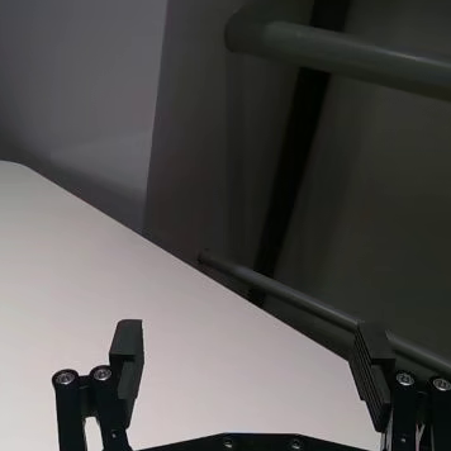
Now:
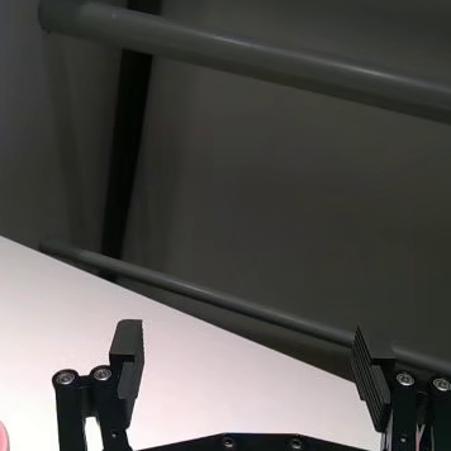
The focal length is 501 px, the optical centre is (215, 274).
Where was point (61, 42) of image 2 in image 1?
[242, 61]
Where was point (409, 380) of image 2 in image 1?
on the gripper
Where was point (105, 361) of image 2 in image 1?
[254, 399]
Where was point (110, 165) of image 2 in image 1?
[274, 182]
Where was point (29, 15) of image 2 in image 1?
[216, 36]
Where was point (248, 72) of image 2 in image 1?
[440, 96]
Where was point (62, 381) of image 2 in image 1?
on the gripper
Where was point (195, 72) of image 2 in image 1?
[375, 92]
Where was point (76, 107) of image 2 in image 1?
[248, 124]
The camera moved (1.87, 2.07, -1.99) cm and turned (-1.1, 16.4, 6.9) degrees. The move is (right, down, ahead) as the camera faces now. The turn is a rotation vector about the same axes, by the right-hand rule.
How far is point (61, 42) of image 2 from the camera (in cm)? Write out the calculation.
Match in image 1: (242, 61)
Lens distortion: small
Corrected for the turn = (242, 61) rotated by (1.1, -16.4, -6.9) degrees = (68, 49)
Shift in x = 68 - 61 = 7 px, too small to triangulate
Estimated depth ≈ 70.2 cm
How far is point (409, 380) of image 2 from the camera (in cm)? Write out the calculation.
Match in image 1: it moves with the camera, so can't triangulate
Estimated depth ≈ 15.3 cm
